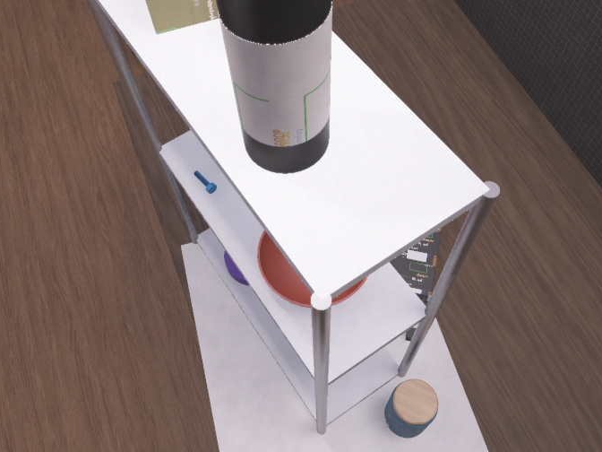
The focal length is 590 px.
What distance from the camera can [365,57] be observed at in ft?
4.509

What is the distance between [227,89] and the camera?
21.70 inches

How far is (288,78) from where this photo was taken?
0.401 m

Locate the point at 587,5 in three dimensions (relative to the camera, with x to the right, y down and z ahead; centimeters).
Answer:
(50.1, -38.5, 105.2)

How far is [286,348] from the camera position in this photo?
41.13 inches

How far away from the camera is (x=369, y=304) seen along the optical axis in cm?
76.3

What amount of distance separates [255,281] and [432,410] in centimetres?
33.8

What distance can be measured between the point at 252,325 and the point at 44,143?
163.4cm

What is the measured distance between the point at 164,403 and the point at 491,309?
114.9 centimetres

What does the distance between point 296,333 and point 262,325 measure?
1.069 feet

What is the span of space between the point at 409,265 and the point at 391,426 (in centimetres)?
27.5

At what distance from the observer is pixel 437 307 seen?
0.717 meters

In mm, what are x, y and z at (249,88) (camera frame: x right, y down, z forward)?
(-37, -97, 418)

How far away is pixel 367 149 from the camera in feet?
1.688

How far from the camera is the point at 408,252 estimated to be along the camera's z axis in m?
1.066

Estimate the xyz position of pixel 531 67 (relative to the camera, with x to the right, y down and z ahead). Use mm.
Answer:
(486, -333, 1262)

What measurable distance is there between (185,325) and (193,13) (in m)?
1.498

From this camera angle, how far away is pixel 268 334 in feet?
3.468
